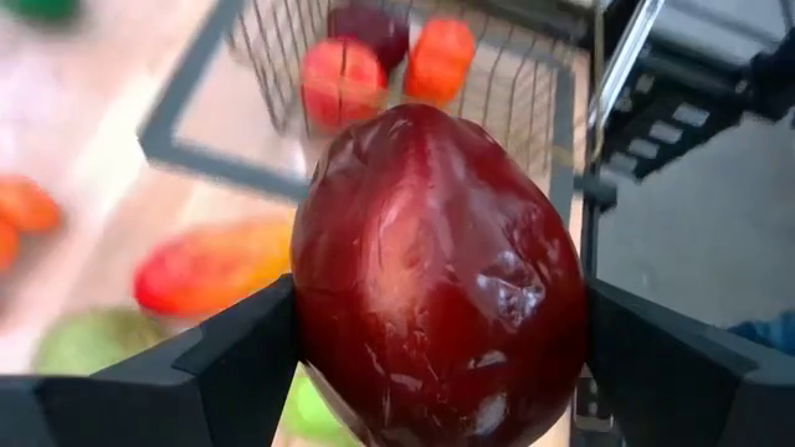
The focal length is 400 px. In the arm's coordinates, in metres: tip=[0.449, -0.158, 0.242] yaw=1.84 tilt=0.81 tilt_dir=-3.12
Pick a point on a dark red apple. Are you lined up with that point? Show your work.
Dark red apple: at (440, 284)
Going straight down, the gripper lands at: (437, 297)
Gap right in the picture ≈ -0.011 m
Gap up in the picture ≈ -0.007 m (measured in the arm's xy plane; from this camera angle, the point appears above the landing spot)
Picture right, in the arm's axes = (cos(yaw), sin(yaw)) = (cos(1.84), sin(1.84)) = (-0.266, 0.964)
Picture up, in the arm's axes = (-sin(yaw), cos(yaw)) = (-0.964, -0.266)
Move = gap right * picture right + gap up * picture up = -0.011 * (-0.266, 0.964) + (-0.007) * (-0.964, -0.266) = (0.010, -0.009) m
Target = tip + move = (0.449, -0.158) + (0.010, -0.009) = (0.459, -0.167) m
Distance to move = sqrt(0.010^2 + (-0.009)^2) = 0.013 m
Lined up (within 0.02 m)? 0.013 < 0.02, so yes
